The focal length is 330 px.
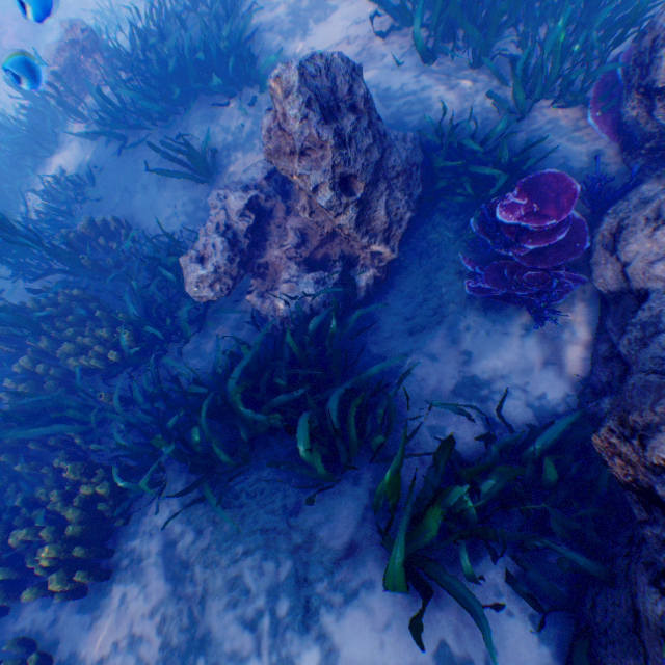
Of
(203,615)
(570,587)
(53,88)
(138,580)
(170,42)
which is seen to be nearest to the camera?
(570,587)

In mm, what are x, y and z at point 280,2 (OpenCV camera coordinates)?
(-1203, -7562, 7621)

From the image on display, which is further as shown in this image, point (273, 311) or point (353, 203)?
point (273, 311)

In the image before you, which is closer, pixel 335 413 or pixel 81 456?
pixel 335 413

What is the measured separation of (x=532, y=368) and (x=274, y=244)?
3.94 m

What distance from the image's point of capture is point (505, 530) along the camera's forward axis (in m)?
3.19

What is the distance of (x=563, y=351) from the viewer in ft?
13.3

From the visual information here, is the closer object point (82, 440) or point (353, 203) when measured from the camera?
point (353, 203)

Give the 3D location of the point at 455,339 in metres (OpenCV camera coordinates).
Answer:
(1.71, 0.09, 4.61)

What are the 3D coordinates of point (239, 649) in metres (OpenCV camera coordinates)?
(-0.76, 2.59, 2.71)

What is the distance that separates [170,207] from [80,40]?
491 cm

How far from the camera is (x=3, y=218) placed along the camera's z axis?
502 cm

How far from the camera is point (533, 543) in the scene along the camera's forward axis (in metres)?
2.90

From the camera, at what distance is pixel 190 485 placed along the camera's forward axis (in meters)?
3.79

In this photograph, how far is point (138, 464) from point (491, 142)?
270 inches

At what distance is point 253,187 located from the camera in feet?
16.1

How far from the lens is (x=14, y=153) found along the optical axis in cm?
929

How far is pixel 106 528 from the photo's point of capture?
13.8ft

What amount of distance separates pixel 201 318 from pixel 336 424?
336 cm

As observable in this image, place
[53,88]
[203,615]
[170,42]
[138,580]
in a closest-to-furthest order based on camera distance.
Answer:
[203,615] → [138,580] → [170,42] → [53,88]

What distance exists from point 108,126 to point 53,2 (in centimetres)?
336

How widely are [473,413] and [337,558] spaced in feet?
7.36

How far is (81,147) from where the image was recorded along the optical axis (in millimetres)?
7938
